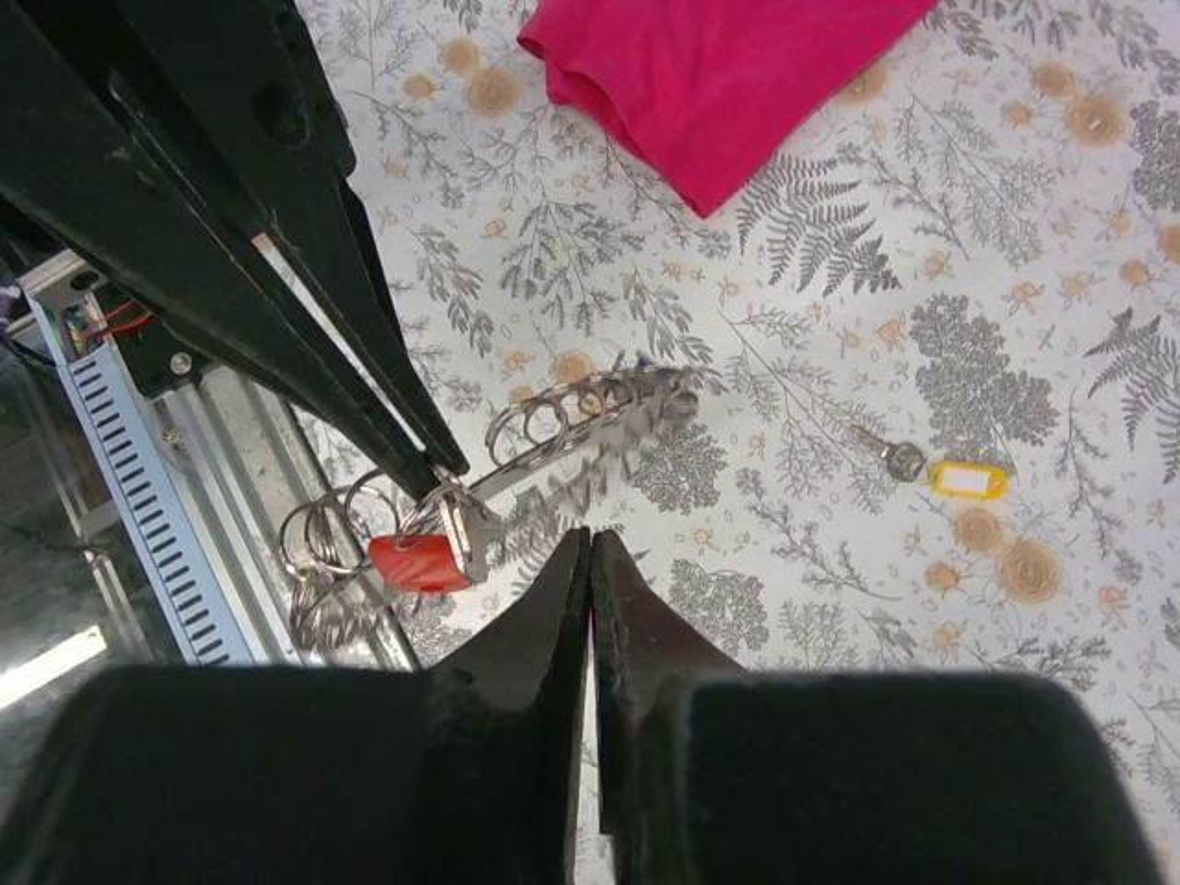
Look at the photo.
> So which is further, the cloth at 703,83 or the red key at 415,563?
the cloth
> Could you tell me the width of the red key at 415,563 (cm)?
approximately 1.3 centimetres
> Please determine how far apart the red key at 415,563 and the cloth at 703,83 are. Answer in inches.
approximately 17.6 inches
